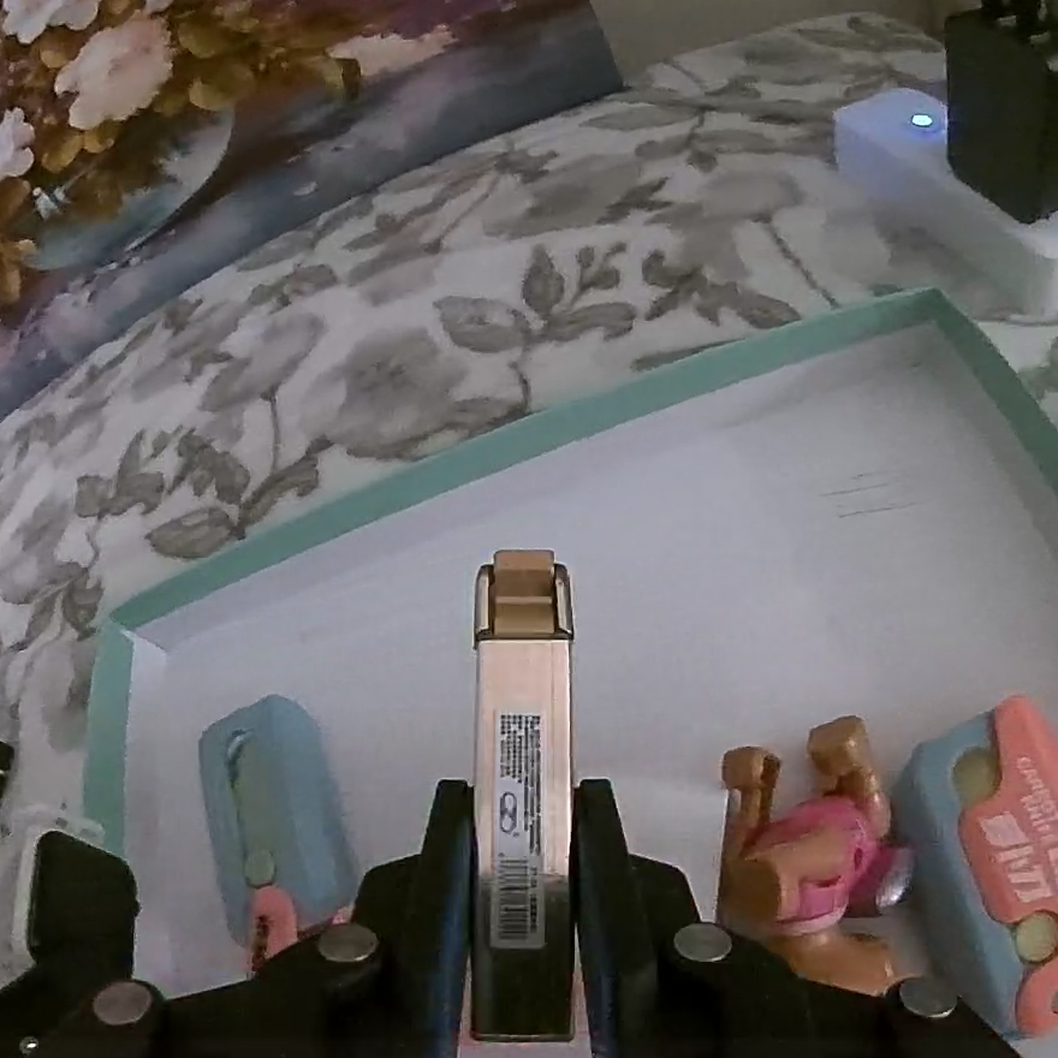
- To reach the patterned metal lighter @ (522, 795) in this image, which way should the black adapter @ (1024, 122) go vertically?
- Down.
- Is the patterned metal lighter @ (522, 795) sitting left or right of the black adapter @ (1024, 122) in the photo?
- Left.
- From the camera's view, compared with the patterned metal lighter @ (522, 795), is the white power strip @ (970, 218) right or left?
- Right.
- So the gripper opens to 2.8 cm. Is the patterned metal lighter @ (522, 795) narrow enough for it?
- Yes.
